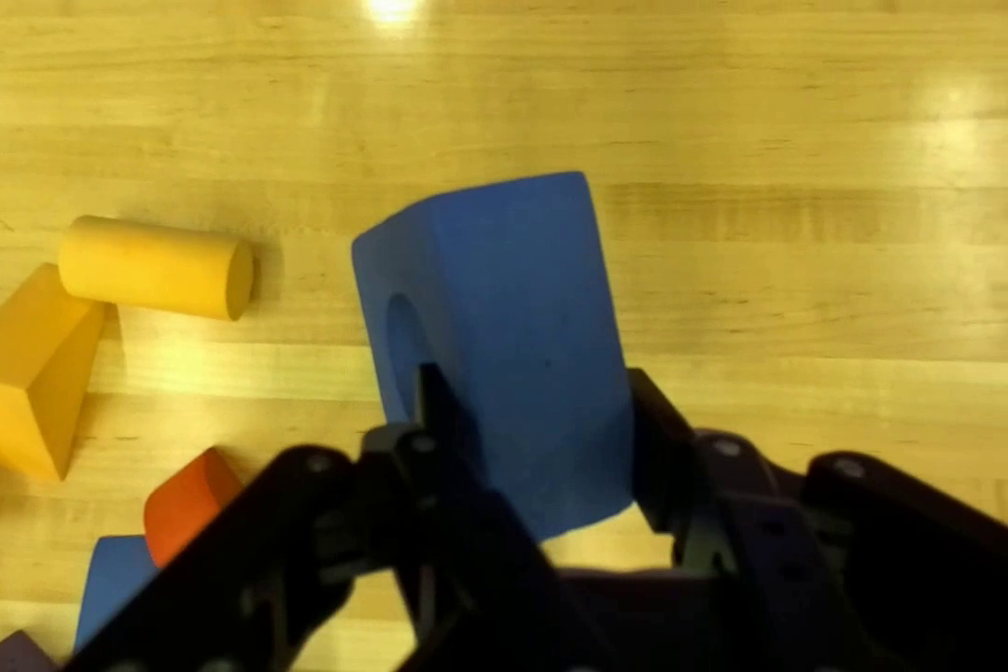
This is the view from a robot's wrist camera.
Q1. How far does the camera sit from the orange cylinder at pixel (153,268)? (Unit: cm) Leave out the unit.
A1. 29.2

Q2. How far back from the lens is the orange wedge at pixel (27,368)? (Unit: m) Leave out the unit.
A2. 0.291

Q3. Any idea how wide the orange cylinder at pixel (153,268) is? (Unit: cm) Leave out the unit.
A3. 3.6

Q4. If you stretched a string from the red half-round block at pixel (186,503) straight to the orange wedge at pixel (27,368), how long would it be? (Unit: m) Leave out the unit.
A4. 0.088

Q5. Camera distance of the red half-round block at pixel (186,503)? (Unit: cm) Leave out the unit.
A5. 30.1

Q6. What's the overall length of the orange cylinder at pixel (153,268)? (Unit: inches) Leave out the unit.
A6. 3.2

